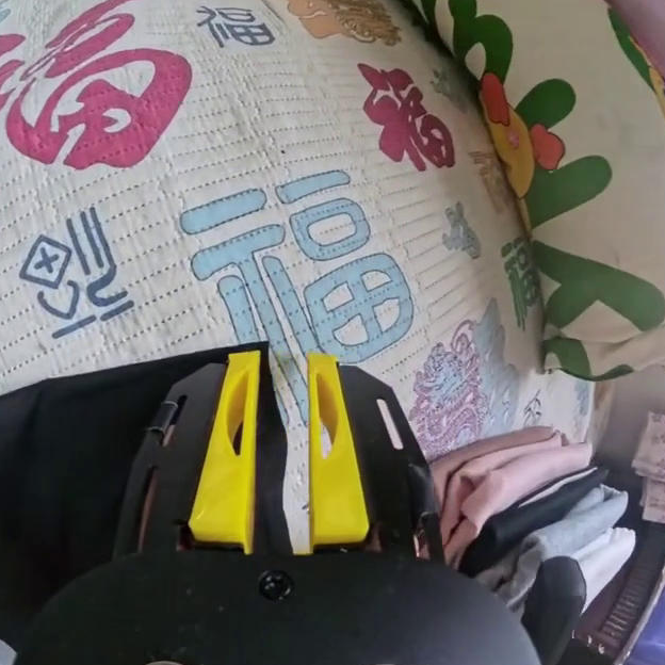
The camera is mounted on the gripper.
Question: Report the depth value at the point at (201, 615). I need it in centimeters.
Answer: about 3.4 centimeters

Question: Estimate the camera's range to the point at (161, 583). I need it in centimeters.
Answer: about 3.7 centimeters

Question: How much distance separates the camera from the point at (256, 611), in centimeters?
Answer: about 3.7 centimeters

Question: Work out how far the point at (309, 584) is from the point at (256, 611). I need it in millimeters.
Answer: about 11 millimeters

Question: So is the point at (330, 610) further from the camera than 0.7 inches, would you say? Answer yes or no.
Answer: yes

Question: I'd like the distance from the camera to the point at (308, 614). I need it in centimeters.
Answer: about 3.8 centimeters

